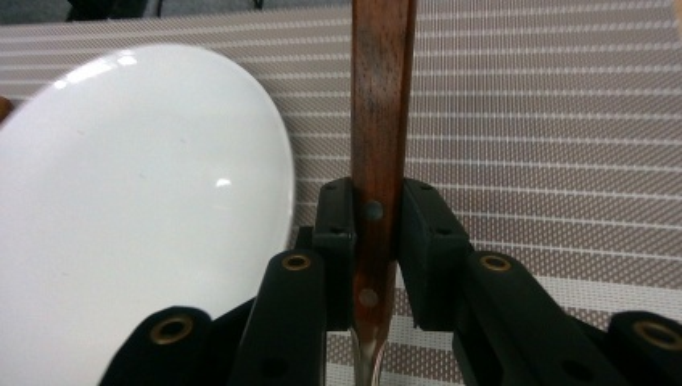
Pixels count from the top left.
<question>Camera distance of the wooden-handled utensil at x=380, y=127? I need it in cm.</question>
<answer>8.4 centimeters</answer>
<question>Camera distance of the spot at x=661, y=92? I need it in cm.</question>
<answer>15.8 centimeters</answer>
<question>Camera distance of the spot at x=174, y=156? I need it in cm.</question>
<answer>19.4 centimeters</answer>
<question>Camera distance of the spot at x=480, y=92? I need it in cm.</question>
<answer>17.5 centimeters</answer>
<question>Camera distance of the spot at x=49, y=78? I need it in cm.</question>
<answer>24.3 centimeters</answer>
<question>Camera distance of the spot at x=115, y=269? I need it in cm.</question>
<answer>17.8 centimeters</answer>
<question>Depth estimate for the spot at x=95, y=113, please. I need it in cm.</question>
<answer>21.4 centimeters</answer>
